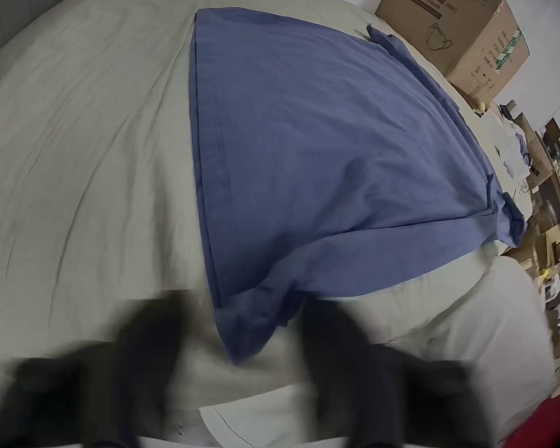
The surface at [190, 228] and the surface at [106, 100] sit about 6 inches from each other.
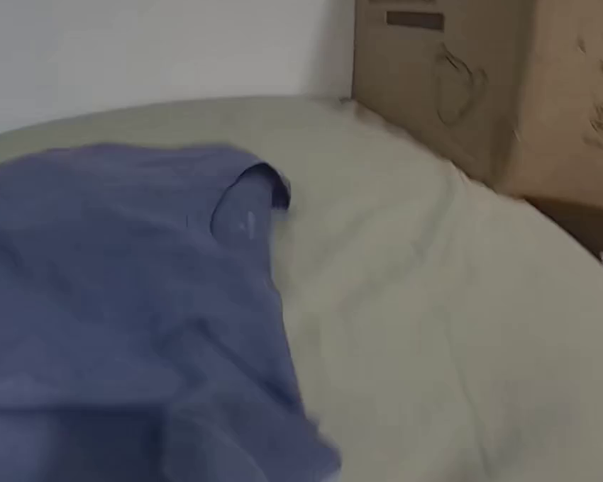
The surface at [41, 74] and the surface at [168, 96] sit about 12 inches from each other.
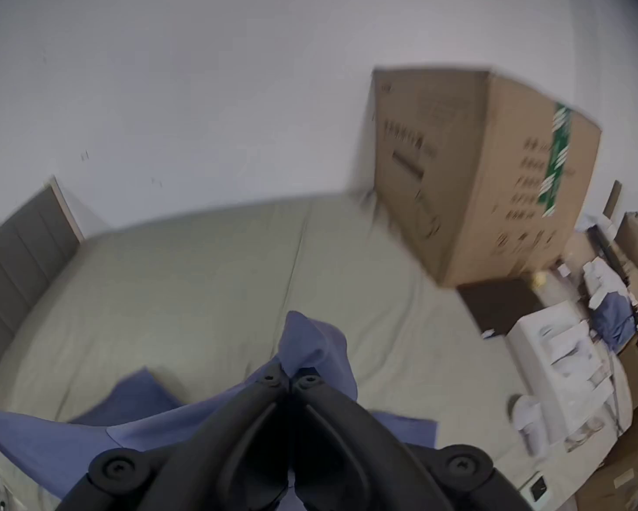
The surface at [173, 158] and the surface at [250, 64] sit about 19 inches from each other.
